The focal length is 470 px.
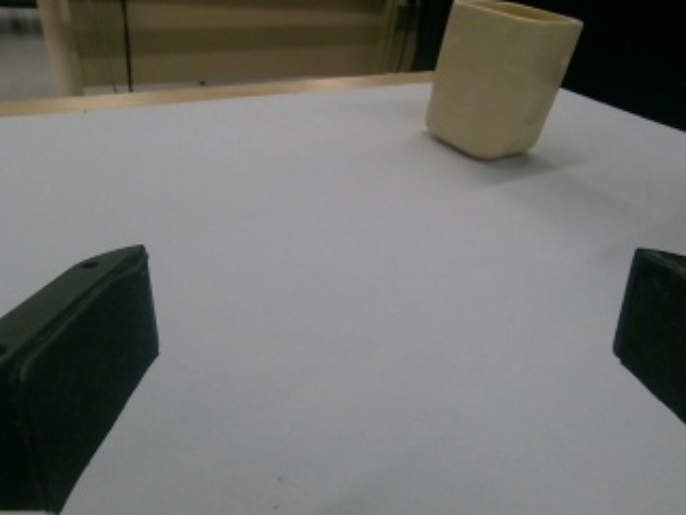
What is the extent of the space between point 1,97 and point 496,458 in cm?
256.7

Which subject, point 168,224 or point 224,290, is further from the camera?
point 168,224

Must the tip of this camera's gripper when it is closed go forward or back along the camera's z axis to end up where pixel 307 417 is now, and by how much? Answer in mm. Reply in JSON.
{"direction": "forward", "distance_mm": 60}

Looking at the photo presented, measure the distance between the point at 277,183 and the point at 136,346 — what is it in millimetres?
241

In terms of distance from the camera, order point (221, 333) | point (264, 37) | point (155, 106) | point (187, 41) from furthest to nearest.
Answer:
point (264, 37) → point (187, 41) → point (155, 106) → point (221, 333)

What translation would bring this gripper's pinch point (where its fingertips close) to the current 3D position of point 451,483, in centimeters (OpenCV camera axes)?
(2.8, 7.1, 4.7)

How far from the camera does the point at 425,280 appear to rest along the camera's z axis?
0.250 metres

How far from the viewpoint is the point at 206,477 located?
15.0cm

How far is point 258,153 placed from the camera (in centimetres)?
34.8

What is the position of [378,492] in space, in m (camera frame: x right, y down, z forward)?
(0.012, 0.078, 0.154)

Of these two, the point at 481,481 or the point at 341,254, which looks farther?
the point at 341,254

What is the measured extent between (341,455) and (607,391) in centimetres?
12.3

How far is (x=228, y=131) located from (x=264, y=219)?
133 millimetres

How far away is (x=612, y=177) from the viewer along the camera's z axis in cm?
40.1

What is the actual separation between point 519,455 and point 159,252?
0.190m

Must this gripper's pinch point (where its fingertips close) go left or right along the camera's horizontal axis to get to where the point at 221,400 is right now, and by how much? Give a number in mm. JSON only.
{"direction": "left", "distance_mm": 54}

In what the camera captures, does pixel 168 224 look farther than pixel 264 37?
No

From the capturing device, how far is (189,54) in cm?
149.2

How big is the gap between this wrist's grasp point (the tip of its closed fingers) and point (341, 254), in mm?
147

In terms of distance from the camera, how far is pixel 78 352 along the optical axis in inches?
2.62

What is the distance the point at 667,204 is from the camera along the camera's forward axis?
369mm

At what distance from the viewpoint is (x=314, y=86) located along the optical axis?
0.557 meters

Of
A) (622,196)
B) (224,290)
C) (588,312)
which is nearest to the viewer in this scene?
(224,290)

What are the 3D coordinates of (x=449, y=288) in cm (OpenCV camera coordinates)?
(5.6, 1.6, 24.6)

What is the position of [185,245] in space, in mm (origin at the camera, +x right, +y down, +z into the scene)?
(-84, -6, 246)

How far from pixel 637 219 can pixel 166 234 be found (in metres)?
0.325

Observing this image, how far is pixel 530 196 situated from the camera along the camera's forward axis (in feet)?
1.147
